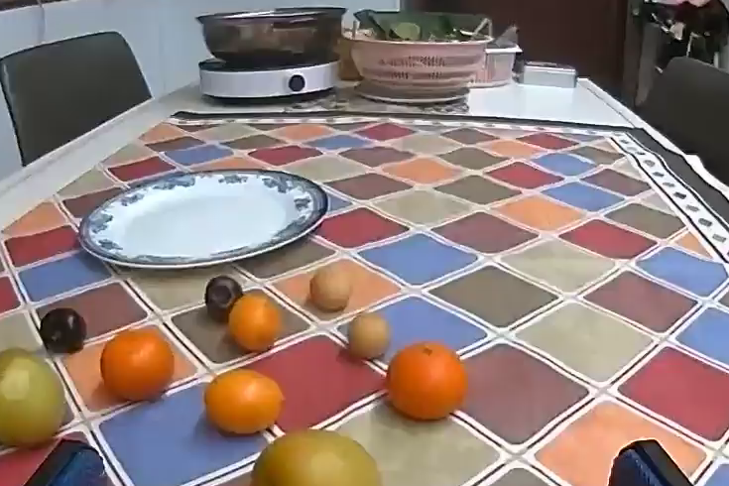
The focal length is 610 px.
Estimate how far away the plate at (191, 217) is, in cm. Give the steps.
Real size ≈ 21.1 cm
Opposite edges: (79, 230), (326, 206)
Size in pixels = √((326 - 79)² + (230 - 206)²) = 248 px
Distance from the camera = focal length · real size / size in pixels = 610 · 21.1 / 248 = 51.9 cm
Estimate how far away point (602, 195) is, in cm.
57.6
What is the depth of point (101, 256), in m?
0.428
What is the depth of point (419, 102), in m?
0.933
